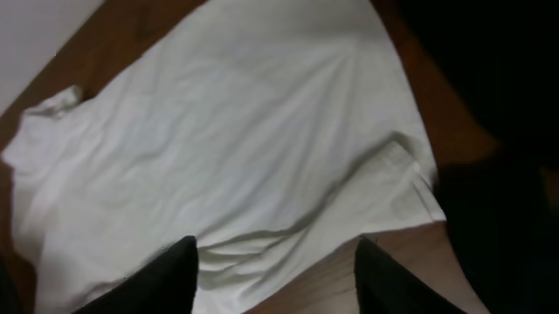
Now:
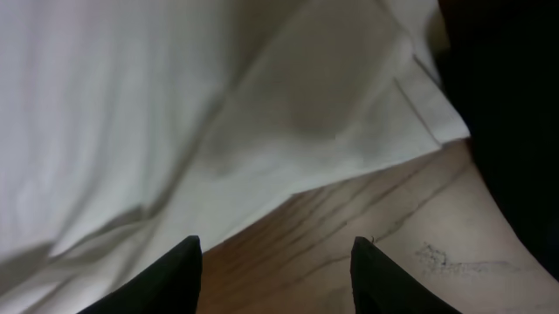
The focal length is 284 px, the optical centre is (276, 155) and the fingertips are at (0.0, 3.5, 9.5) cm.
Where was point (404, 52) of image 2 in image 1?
[415, 168]
